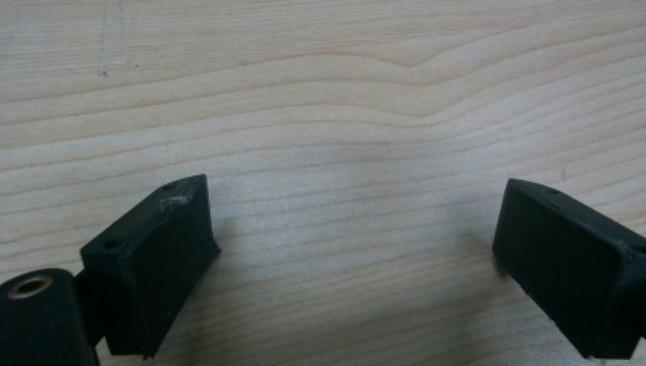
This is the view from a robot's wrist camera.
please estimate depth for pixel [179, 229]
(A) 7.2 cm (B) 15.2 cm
(A) 7.2 cm

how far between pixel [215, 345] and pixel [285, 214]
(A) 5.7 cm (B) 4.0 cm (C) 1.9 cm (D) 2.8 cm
(B) 4.0 cm

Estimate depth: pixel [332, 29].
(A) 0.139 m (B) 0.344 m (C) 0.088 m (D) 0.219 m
(A) 0.139 m

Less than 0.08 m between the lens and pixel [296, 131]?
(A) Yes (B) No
(B) No

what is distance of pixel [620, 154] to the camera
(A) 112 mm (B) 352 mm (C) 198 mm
(A) 112 mm

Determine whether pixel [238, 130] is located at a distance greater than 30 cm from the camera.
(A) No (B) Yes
(A) No

